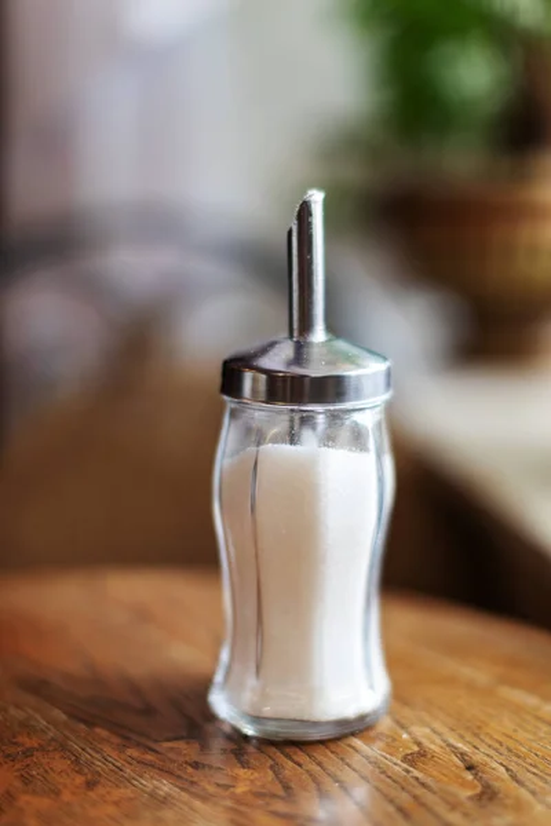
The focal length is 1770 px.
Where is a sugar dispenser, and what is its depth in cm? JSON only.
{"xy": [305, 521], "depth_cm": 57.9}
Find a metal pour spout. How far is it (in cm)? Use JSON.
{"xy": [307, 270], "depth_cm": 57.4}
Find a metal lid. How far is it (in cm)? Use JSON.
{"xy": [307, 339], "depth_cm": 58.0}
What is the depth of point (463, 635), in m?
0.686
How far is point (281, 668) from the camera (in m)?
0.590
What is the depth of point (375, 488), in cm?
59.7
